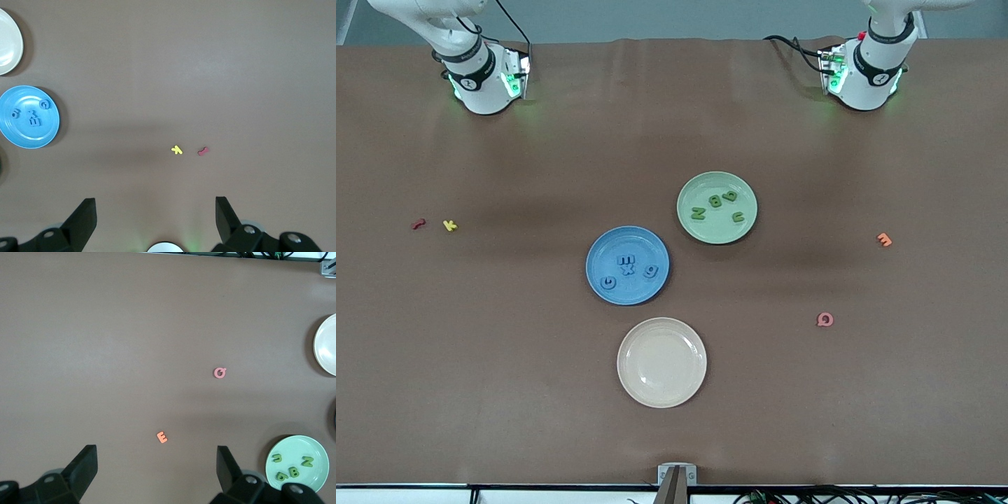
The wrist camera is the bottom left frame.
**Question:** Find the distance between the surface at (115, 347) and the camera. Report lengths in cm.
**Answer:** Around 60.3 centimeters.

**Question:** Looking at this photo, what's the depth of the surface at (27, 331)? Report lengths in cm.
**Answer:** About 59.0 centimeters.

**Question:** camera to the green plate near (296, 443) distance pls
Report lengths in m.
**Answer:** The camera is 0.632 meters from the green plate near (296, 443).

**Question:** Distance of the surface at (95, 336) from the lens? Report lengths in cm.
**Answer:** Somewhere near 59.9 centimeters.

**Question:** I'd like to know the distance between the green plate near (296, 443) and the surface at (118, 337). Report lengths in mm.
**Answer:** The distance is about 640 millimeters.

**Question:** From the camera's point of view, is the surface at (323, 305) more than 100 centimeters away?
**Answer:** no

